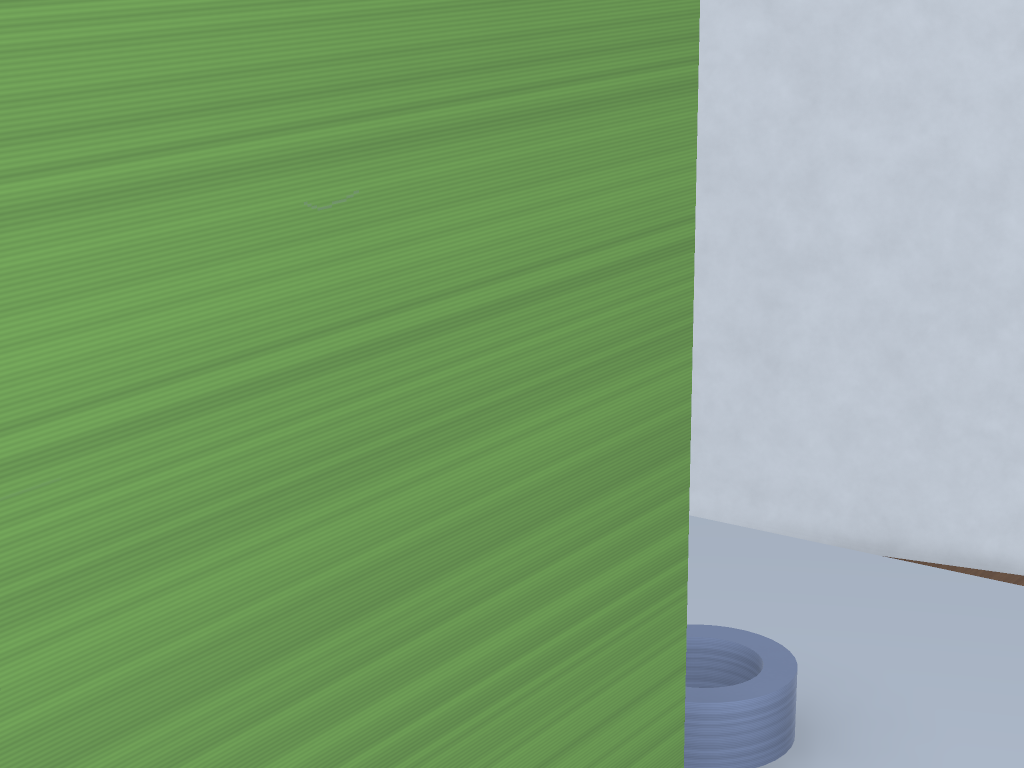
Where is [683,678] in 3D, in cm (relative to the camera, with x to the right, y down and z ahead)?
(2.3, 4.0, 25.6)

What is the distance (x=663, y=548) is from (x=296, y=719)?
2.88 inches

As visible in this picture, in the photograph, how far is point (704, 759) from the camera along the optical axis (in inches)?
18.05

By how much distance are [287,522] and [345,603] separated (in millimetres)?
14

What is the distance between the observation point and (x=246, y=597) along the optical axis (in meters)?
0.177

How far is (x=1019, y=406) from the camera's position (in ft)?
9.048

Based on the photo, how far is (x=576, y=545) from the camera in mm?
227

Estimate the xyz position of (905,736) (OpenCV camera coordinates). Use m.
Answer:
(0.100, 0.090, 0.479)

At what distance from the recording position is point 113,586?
0.532ft

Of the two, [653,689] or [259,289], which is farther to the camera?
[653,689]

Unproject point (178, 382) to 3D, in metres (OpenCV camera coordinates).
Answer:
(-0.029, 0.000, 0.165)

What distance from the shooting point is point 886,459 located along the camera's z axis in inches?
112.61

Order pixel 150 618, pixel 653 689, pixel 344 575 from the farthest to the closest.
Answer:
pixel 653 689 → pixel 344 575 → pixel 150 618

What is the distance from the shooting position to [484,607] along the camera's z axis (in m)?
0.212

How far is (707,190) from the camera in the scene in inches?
113.04

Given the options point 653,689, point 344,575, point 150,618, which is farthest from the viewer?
point 653,689

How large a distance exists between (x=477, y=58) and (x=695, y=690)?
0.292 metres

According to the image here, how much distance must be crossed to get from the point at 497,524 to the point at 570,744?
3.7 centimetres

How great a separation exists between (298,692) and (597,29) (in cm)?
8.2

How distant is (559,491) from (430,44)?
5.9cm

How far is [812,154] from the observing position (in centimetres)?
279.1
